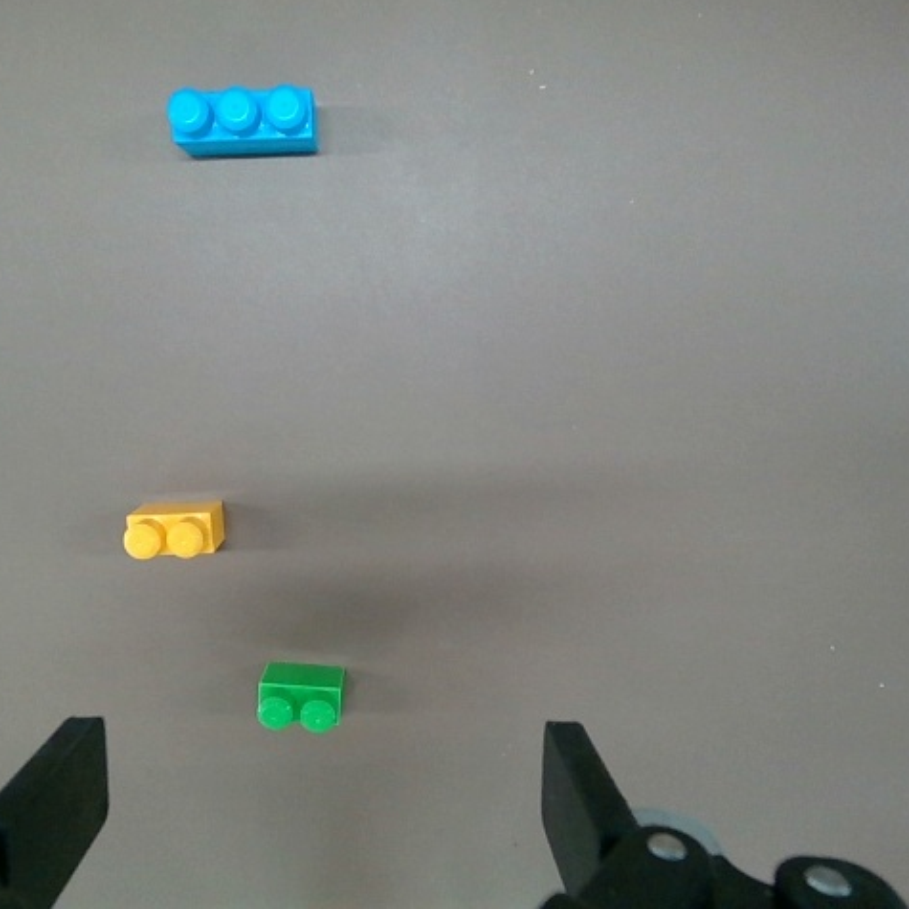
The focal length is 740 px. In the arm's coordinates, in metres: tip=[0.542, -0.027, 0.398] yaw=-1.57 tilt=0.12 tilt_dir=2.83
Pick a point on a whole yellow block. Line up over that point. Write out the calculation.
Whole yellow block: at (184, 531)
Going straight down, the gripper lands at: (380, 434)
Error right in the image ≈ -0.138 m
Error up in the image ≈ -0.058 m
Image right, in the arm's axes = (cos(yaw), sin(yaw)) = (cos(-1.57), sin(-1.57)) = (0.001, -1.000)
Image up, in the arm's axes = (-sin(yaw), cos(yaw)) = (1.000, 0.001)
Move = error right × image right + error up × image up = -0.138 × (0.001, -1.000) + (-0.058) × (1.000, 0.001) = (-0.058, 0.138) m
Goal = tip + move = (0.542, -0.027) + (-0.058, 0.138) = (0.484, 0.111) m
Distance to move = √((-0.058)² + 0.138²) = 0.150 m
Lined up already (within 0.02 m)? 0.150 ≥ 0.02, so no
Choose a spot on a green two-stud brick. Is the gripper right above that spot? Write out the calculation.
Green two-stud brick: at (303, 693)
Going straight down, the gripper lands at: (380, 434)
Error right in the image ≈ -0.062 m
Error up in the image ≈ -0.192 m
Image right, in the arm's axes = (cos(yaw), sin(yaw)) = (cos(-1.57), sin(-1.57)) = (0.001, -1.000)
Image up, in the arm's axes = (-sin(yaw), cos(yaw)) = (1.000, 0.001)
Move = error right × image right + error up × image up = -0.062 × (0.001, -1.000) + (-0.192) × (1.000, 0.001) = (-0.192, 0.062) m
Goal = tip + move = (0.542, -0.027) + (-0.192, 0.062) = (0.350, 0.035) m
Distance to move = √((-0.192)² + 0.062²) = 0.202 m
Lined up (within 0.02 m)? 0.202 ≥ 0.02, so no
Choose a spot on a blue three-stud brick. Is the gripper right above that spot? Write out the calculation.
Blue three-stud brick: at (236, 123)
Going straight down, the gripper lands at: (380, 434)
Error right in the image ≈ -0.089 m
Error up in the image ≈ 0.216 m
Image right, in the arm's axes = (cos(yaw), sin(yaw)) = (cos(-1.57), sin(-1.57)) = (0.001, -1.000)
Image up, in the arm's axes = (-sin(yaw), cos(yaw)) = (1.000, 0.001)
Move = error right × image right + error up × image up = -0.089 × (0.001, -1.000) + 0.216 × (1.000, 0.001) = (0.216, 0.089) m
Goal = tip + move = (0.542, -0.027) + (0.216, 0.089) = (0.758, 0.062) m
Distance to move = √(0.216² + 0.089²) = 0.234 m
Lined up (within 0.02 m)? 0.234 ≥ 0.02, so no
